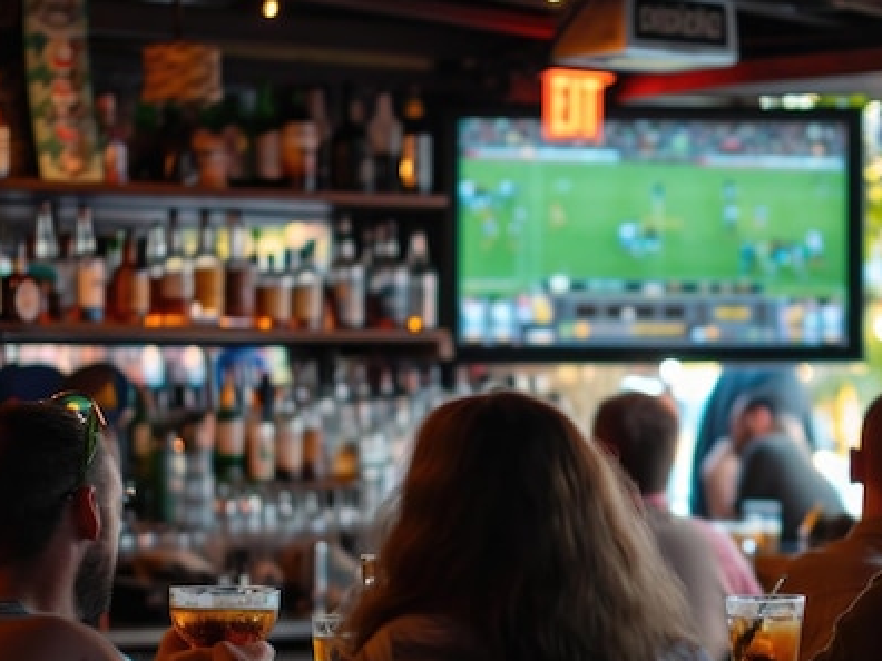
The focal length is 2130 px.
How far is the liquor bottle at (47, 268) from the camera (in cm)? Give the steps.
Endpoints: (43, 201), (46, 321)
Physical span: about 36.3 cm
Span in pixels = sqrt((46 - 43)^2 + (321 - 201)^2) = 120 px
Distance from the camera = focal length * physical span / span in pixels = 2130 * 36.3 / 120 = 644.3 cm
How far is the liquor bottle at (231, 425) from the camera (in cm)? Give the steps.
Endpoints: (228, 370), (228, 480)
Physical span: about 34.8 cm
Span in pixels = 480 - 370 = 110 px
Distance from the camera = focal length * physical span / span in pixels = 2130 * 34.8 / 110 = 673.9 cm
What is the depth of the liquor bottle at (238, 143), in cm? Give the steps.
Endpoints: (232, 93), (240, 182)
Physical span: about 28.4 cm
Span in pixels = sqrt((240 - 232)^2 + (182 - 93)^2) = 89 px
Distance from the camera = focal length * physical span / span in pixels = 2130 * 28.4 / 89 = 679.7 cm
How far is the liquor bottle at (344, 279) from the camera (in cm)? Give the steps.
Endpoints: (347, 216), (346, 329)
Physical span: about 36.2 cm
Span in pixels = sqrt((347 - 346)^2 + (329 - 216)^2) = 113 px
Distance from the camera = focal length * physical span / span in pixels = 2130 * 36.2 / 113 = 682.4 cm
